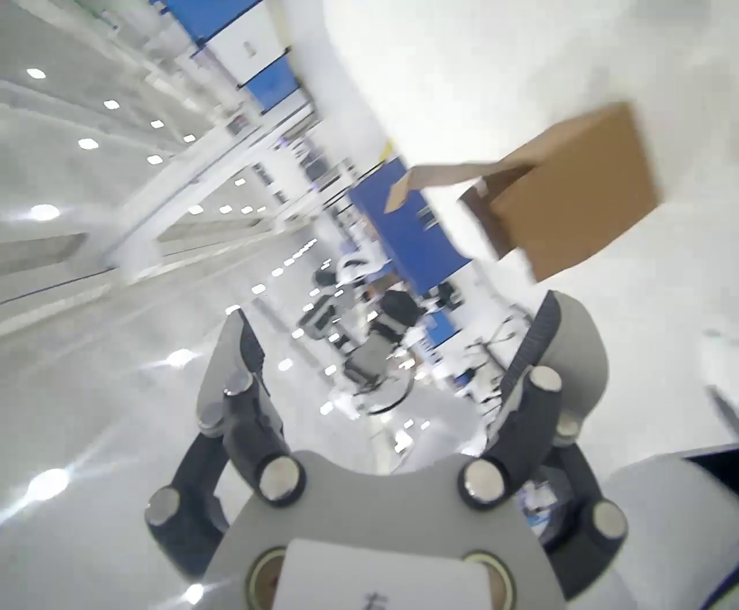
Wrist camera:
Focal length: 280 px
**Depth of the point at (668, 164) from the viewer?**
Close to 17.7 centimeters.

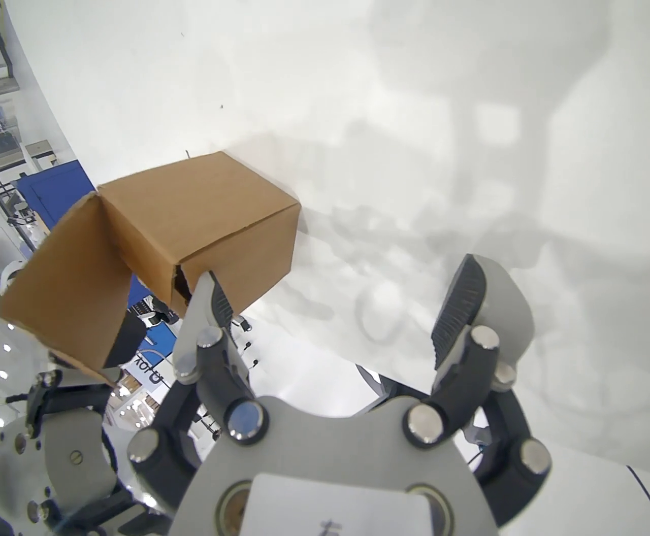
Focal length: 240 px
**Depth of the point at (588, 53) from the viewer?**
Close to 6.0 centimeters.

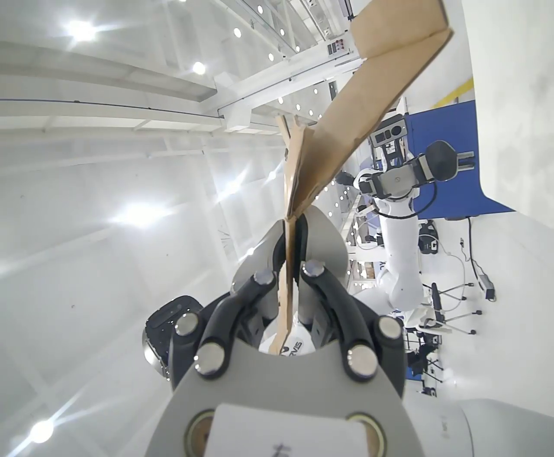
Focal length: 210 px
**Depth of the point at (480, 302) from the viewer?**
Close to 221.1 centimeters.

